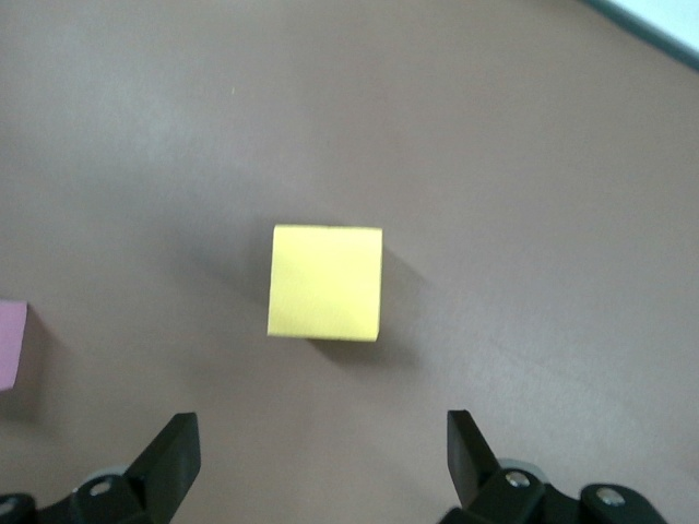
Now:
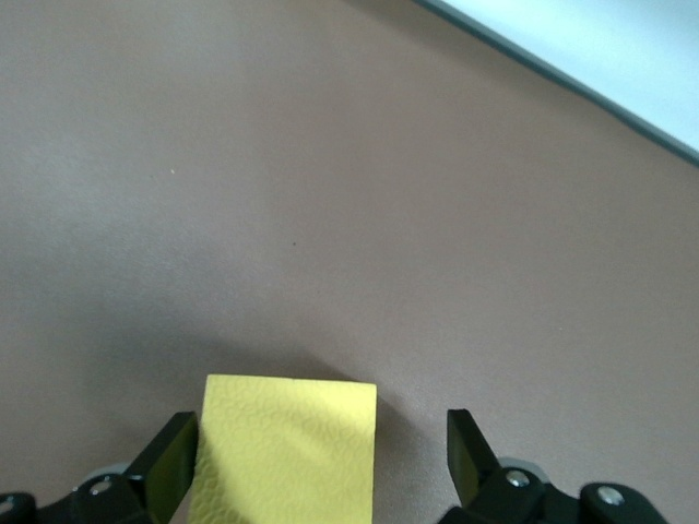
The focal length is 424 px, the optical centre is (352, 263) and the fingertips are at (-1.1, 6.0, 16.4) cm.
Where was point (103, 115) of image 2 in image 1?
[176, 47]
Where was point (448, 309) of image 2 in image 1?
[446, 190]
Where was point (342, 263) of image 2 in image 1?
[364, 155]
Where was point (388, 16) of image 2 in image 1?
out of view
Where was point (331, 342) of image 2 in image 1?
[357, 214]
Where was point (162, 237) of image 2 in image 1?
[230, 143]
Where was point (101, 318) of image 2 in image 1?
[195, 203]
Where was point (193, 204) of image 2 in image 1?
[251, 116]
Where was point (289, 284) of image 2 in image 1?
[326, 173]
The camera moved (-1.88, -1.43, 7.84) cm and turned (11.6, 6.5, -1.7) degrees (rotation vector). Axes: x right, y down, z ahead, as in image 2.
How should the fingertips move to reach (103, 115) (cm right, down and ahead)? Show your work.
Match in image 1: (176, 47)
Lens distortion: small
Without the rotation = (176, 47) rotated by (-11.6, -6.5, 1.7) degrees = (139, 133)
Parallax in x = 139 - 103 = 36 px
Pixels from centre = 139 - 352 = -213 px
Depth = (focal length · move right - pixels from centre · move ahead) / parallax = (424 · (-1.88) - (-213) · 7.84) / 36 = (-797.12 - (-1669.92)) / 36 = 872.8 / 36 = 24.2 cm
Right of the camera ≈ -14.4 cm
Down from the camera ≈ -8.6 cm
From the fingertips = (right, down, depth) - fingertips = (-14.4, -8.6, 24.2) - (-1.1, 6.0, 16.4) = (-13.3, -14.6, 7.8) cm
Between the fingers? no
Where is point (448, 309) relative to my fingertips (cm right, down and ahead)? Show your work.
Match in image 1: (446, 190)
Lens distortion: small
Without the rotation = (446, 190) rotated by (-11.6, -6.5, 1.7) degrees = (396, 279)
Parallax in x = 396 - 448 = -52 px
Pixels from centre = 396 - 352 = 44 px
Depth = (focal length · move right - pixels from centre · move ahead) / parallax = (424 · (-1.88) - 44 · 7.84) / (-52) = (-797.12 - 344.96) / (-52) = -1142.08 / (-52) = 22.0 cm
Right of the camera = (x - centre x) · depth / focal length = (448 - 352) · 22.0 / 424 = 5.0 cm
Down from the camera = (y - centre y) · depth / focal length = (309 - 263) · 22.0 / 424 = 2.4 cm
From the fingertips = (right, down, depth) - fingertips = (5.0, 2.4, 22.0) - (-1.1, 6.0, 16.4) = (6.1, -3.6, 5.6) cm
Between the fingers? no
